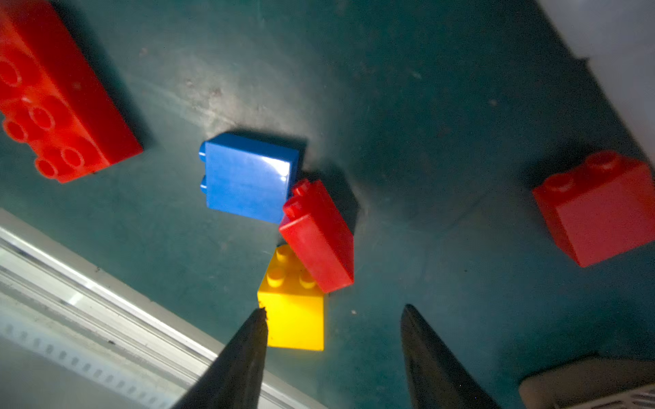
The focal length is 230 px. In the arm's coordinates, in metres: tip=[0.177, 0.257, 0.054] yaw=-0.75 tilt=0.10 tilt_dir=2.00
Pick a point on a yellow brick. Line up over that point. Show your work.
Yellow brick: pixel (290, 294)
Spot straight below the gripper: (328, 292)
Error right in the image ≈ -0.018 m
Error up in the image ≈ -0.003 m
Image right, in the arm's axes = (cos(yaw), sin(yaw)) = (cos(-0.75), sin(-0.75)) = (0.732, -0.682)
Image up, in the arm's axes = (-sin(yaw), cos(yaw)) = (0.682, 0.732)
Move = error right × image right + error up × image up = -0.018 × (0.732, -0.682) + (-0.003) × (0.682, 0.732) = (-0.015, 0.010) m
New position = tip + move = (0.177, 0.257) + (-0.015, 0.010) = (0.162, 0.267) m
Distance to move = √((-0.015)² + 0.010²) = 0.018 m
Lined up before moving (within 0.02 m)? 0.018 < 0.02, so yes
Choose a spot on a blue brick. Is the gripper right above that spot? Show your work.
Blue brick: pixel (249, 179)
Spot straight below the gripper: (328, 292)
Error right in the image ≈ -0.036 m
Error up in the image ≈ 0.046 m
Image right, in the arm's axes = (cos(yaw), sin(yaw)) = (cos(-0.75), sin(-0.75)) = (0.732, -0.682)
Image up, in the arm's axes = (-sin(yaw), cos(yaw)) = (0.682, 0.732)
Move = error right × image right + error up × image up = -0.036 × (0.732, -0.682) + 0.046 × (0.682, 0.732) = (0.005, 0.058) m
New position = tip + move = (0.177, 0.257) + (0.005, 0.058) = (0.182, 0.315) m
Distance to move = √(0.005² + 0.058²) = 0.058 m
Lined up (within 0.02 m)? 0.058 ≥ 0.02, so no
